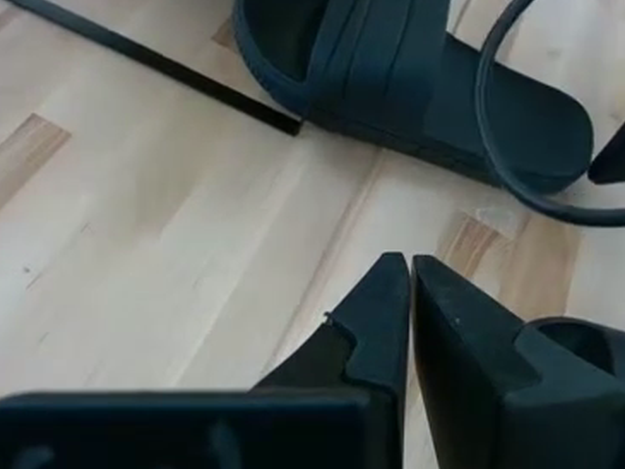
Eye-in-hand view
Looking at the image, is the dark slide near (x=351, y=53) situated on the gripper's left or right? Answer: left
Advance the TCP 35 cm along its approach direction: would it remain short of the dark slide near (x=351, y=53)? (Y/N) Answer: N
